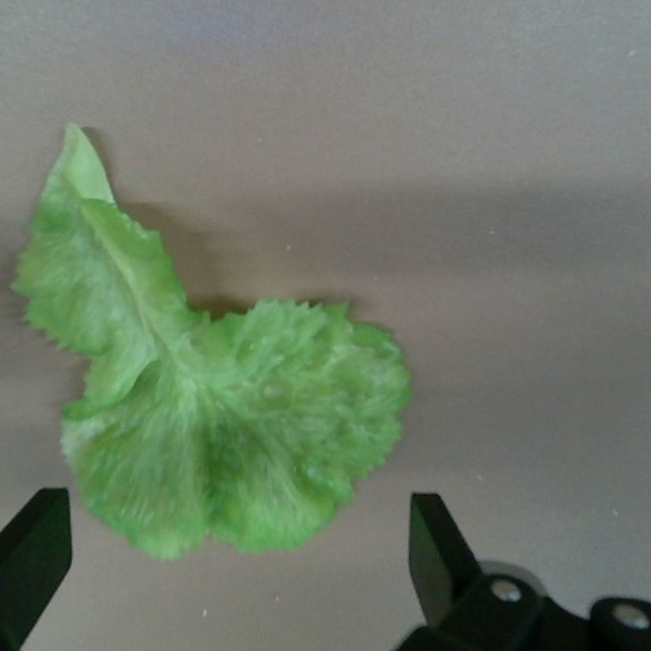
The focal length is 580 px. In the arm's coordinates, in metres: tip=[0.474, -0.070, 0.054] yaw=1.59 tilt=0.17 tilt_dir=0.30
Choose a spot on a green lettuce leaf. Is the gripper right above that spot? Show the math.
Green lettuce leaf: pixel (230, 427)
Going straight down, the gripper lands at: (245, 423)
Error right in the picture ≈ -0.005 m
Error up in the picture ≈ -0.002 m
Picture right, in the arm's axes = (cos(yaw), sin(yaw)) = (cos(1.59), sin(1.59)) = (-0.019, 1.000)
Picture up, in the arm's axes = (-sin(yaw), cos(yaw)) = (-1.000, -0.019)
Move = error right × picture right + error up × picture up = -0.005 × (-0.019, 1.000) + (-0.002) × (-1.000, -0.019) = (0.002, -0.005) m
Target = tip + move = (0.474, -0.070) + (0.002, -0.005) = (0.476, -0.075) m
Distance to move = √(0.002² + (-0.005)²) = 0.005 m
Lined up (within 0.02 m)? 0.005 < 0.02, so yes
